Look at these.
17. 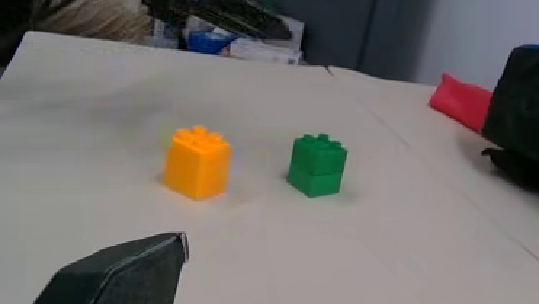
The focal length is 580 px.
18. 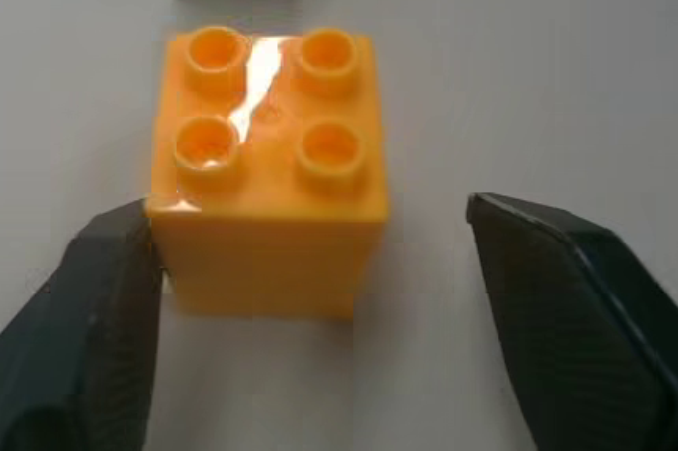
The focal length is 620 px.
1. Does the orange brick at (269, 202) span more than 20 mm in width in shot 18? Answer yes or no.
Yes
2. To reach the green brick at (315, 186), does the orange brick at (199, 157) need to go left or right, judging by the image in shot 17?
Right
